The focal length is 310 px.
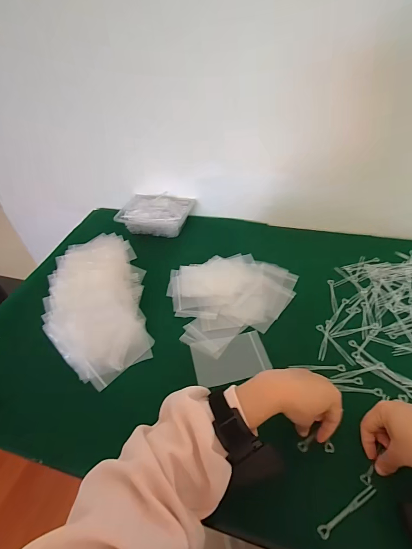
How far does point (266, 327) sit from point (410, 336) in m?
0.235

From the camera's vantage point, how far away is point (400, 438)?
1.137 ft

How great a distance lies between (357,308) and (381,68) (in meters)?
0.614

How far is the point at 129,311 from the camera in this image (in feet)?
1.877

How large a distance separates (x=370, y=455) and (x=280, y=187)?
2.373 ft

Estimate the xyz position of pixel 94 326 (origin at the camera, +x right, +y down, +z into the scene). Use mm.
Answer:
(-188, 88, 525)

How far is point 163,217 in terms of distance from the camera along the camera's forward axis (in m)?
0.749

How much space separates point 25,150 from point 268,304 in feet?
2.682

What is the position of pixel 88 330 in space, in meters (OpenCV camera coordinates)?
(-0.195, 0.094, 0.517)

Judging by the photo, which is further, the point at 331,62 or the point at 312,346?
the point at 331,62

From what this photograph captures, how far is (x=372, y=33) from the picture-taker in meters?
0.741

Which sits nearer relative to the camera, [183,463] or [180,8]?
[183,463]

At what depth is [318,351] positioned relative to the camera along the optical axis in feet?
1.686

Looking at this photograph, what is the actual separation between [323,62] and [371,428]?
870 millimetres

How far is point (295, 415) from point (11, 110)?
0.941 meters

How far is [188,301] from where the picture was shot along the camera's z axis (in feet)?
1.972

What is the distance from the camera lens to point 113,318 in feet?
1.803

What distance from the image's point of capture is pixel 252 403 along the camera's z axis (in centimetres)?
36.4

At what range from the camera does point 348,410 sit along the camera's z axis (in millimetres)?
459

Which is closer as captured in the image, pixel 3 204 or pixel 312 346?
pixel 312 346

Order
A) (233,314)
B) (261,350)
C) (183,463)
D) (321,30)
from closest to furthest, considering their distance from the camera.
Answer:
1. (183,463)
2. (261,350)
3. (233,314)
4. (321,30)

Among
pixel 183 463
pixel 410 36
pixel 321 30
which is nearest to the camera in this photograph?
pixel 183 463

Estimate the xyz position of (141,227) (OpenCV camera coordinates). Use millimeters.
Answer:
(-159, -116, 760)
